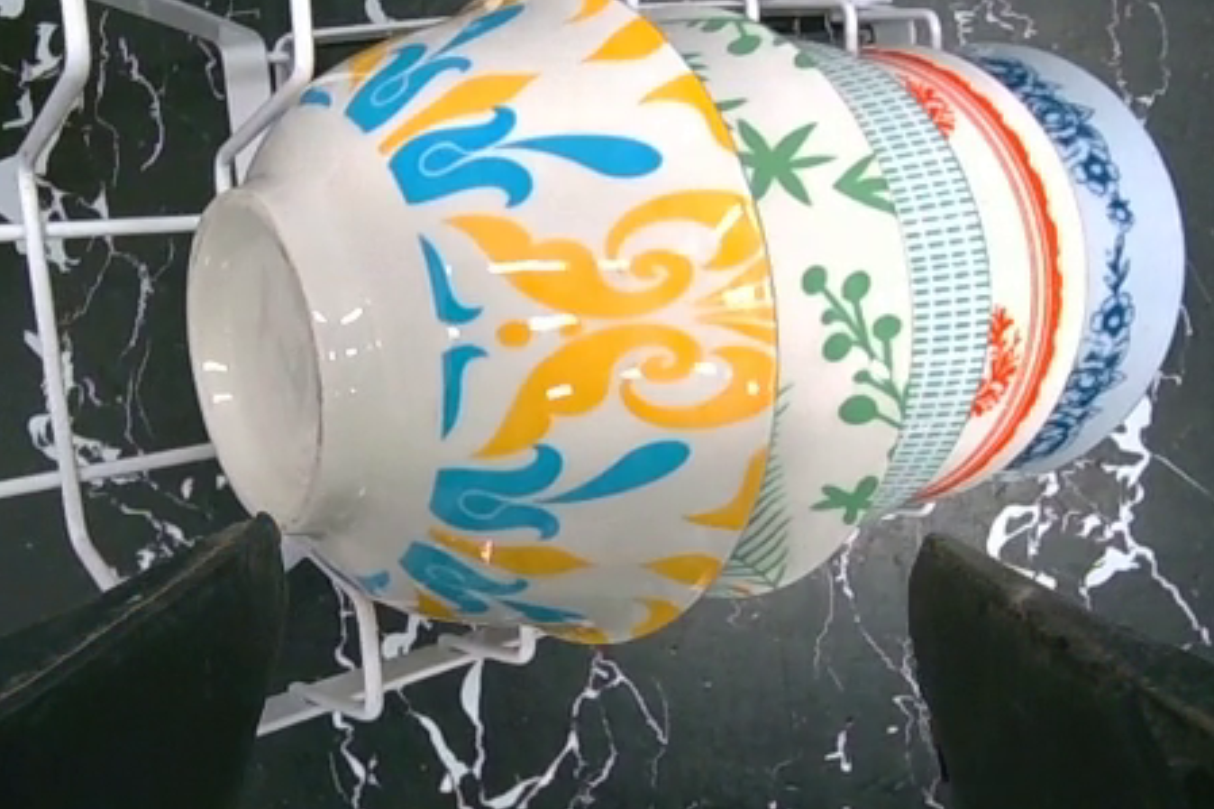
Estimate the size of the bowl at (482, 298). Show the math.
Physical span ≈ 10.5 cm
Edge pixels: (362, 52), (629, 638)
Span in pixels = √((629 − 362)² + (638 − 52)²) = 644 px
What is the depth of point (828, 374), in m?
0.173
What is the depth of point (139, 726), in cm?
10.2
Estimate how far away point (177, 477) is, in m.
0.355
